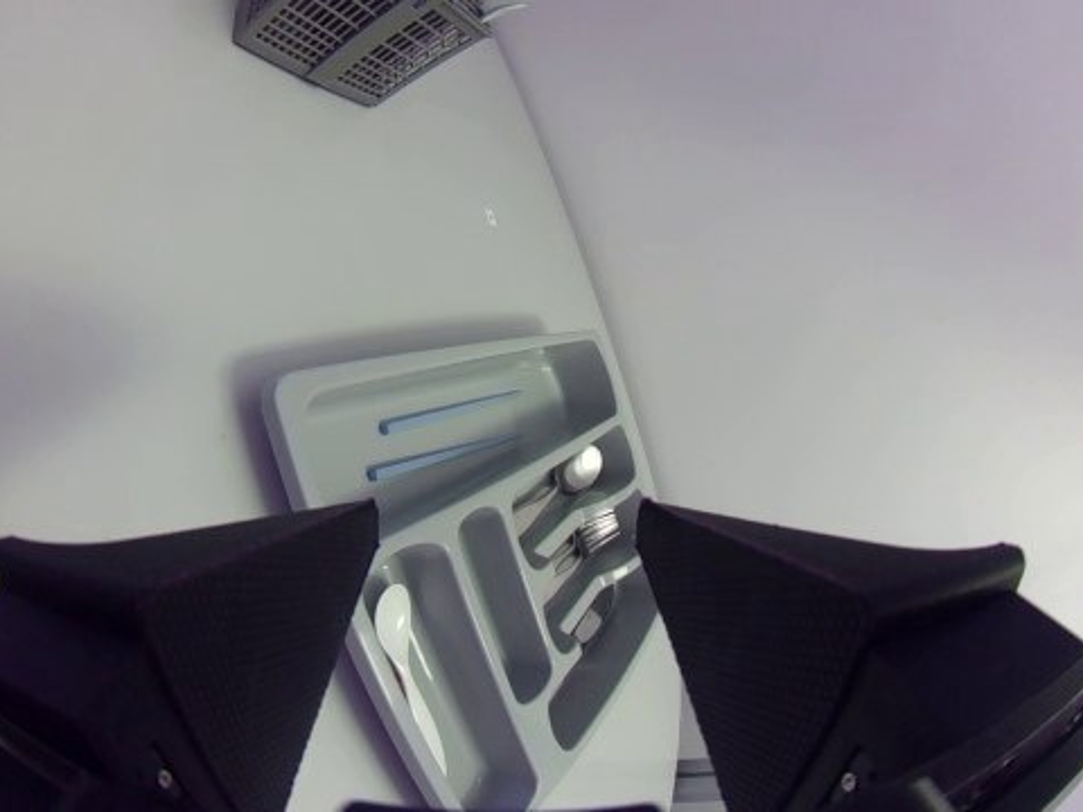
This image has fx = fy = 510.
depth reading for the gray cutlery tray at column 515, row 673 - 28.8 cm
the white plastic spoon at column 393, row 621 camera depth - 24.2 cm
